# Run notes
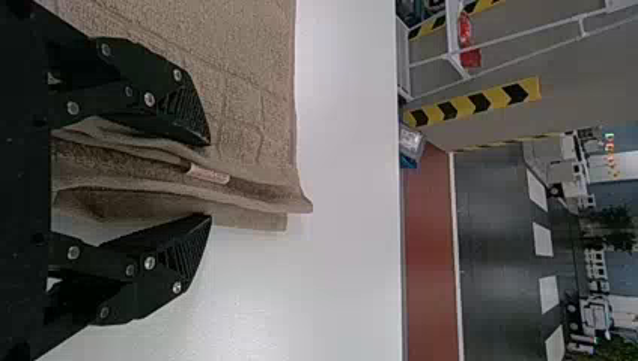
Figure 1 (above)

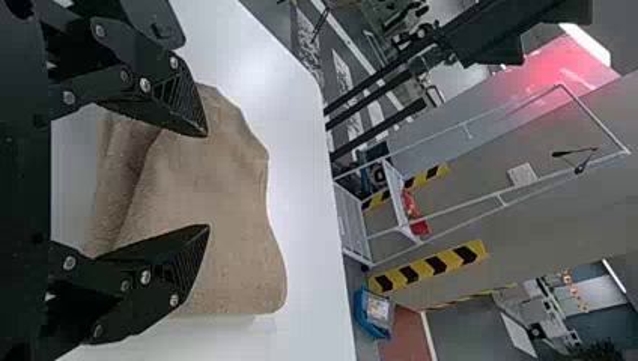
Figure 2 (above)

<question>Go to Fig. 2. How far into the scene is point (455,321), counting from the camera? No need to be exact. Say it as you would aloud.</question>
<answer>three hundred forty-four centimetres</answer>
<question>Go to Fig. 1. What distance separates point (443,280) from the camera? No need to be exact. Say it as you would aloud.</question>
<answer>two hundred sixty centimetres</answer>
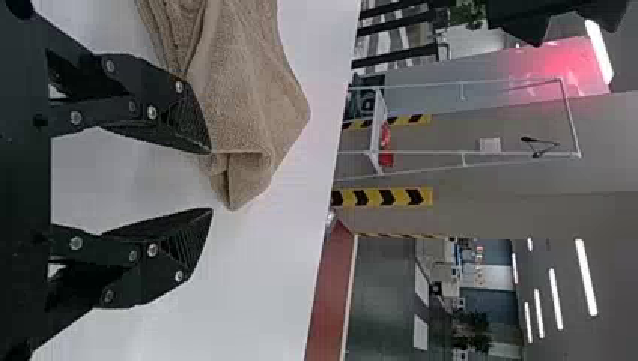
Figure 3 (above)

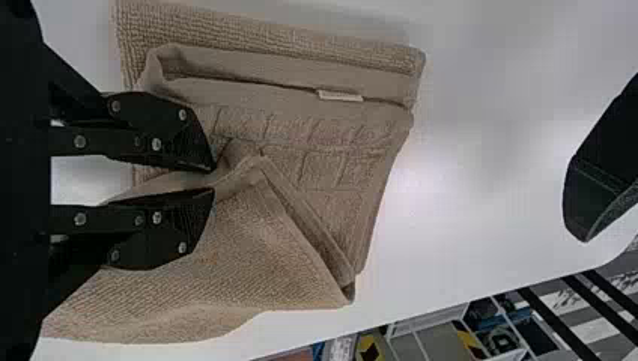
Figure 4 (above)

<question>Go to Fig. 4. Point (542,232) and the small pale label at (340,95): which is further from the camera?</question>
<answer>point (542,232)</answer>
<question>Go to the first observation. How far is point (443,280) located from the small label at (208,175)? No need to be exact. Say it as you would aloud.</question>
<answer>two hundred seventy-three centimetres</answer>
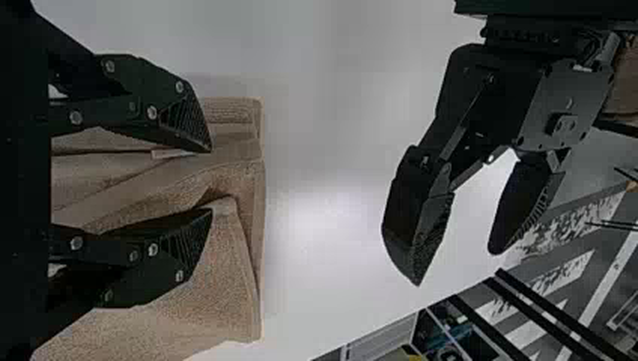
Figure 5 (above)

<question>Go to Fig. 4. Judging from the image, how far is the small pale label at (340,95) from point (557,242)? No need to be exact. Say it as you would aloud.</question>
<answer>thirty-nine centimetres</answer>
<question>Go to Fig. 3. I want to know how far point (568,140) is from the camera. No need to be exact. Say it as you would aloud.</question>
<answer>one hundred ninety-four centimetres</answer>
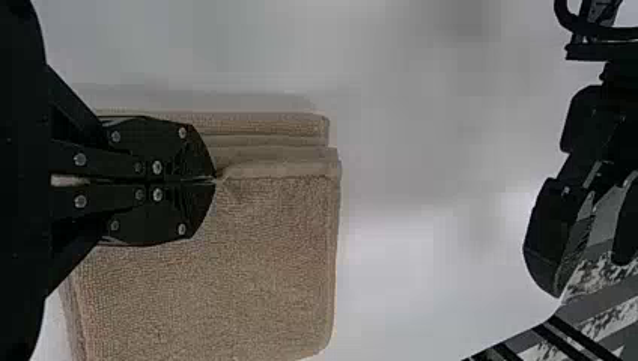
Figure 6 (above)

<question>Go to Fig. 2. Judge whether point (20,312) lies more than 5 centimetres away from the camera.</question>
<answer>yes</answer>
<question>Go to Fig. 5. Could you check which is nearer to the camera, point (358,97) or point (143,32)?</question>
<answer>point (143,32)</answer>
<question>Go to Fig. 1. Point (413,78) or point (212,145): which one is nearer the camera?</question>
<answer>point (212,145)</answer>
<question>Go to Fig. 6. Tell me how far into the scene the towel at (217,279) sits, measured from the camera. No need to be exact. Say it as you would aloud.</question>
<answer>twenty-two centimetres</answer>
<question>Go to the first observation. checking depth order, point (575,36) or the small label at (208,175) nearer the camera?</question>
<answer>the small label at (208,175)</answer>
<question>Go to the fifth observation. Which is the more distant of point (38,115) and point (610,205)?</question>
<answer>point (610,205)</answer>
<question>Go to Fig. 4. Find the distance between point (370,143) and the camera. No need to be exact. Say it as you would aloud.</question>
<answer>twenty-four centimetres</answer>
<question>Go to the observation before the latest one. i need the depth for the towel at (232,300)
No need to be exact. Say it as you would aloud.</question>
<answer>twenty-eight centimetres</answer>
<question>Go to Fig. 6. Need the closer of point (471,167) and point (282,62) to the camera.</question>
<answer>point (282,62)</answer>
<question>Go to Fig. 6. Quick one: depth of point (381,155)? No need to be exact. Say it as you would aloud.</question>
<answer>twenty-nine centimetres</answer>
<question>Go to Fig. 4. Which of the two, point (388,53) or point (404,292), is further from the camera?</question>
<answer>point (404,292)</answer>
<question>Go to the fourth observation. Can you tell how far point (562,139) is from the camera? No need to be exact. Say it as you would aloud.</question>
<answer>thirty-two centimetres</answer>
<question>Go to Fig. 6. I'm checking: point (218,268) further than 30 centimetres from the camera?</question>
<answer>no</answer>
